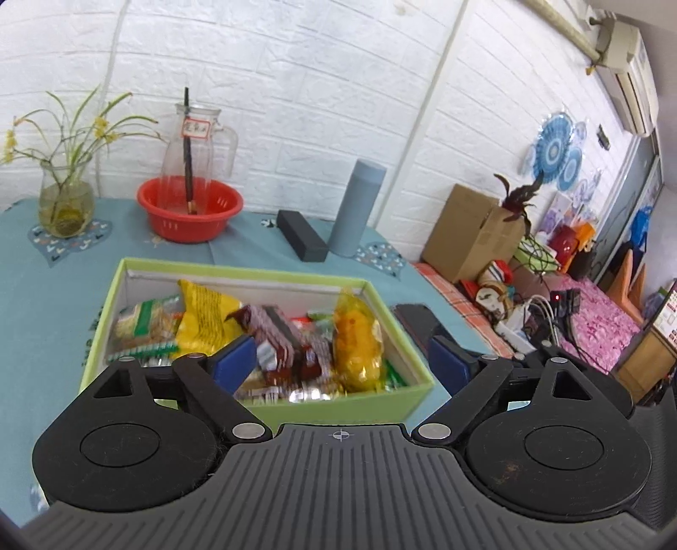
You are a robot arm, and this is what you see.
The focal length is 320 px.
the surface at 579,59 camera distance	29.5 inches.
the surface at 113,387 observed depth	2.8 inches.
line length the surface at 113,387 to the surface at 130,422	1.1 inches.
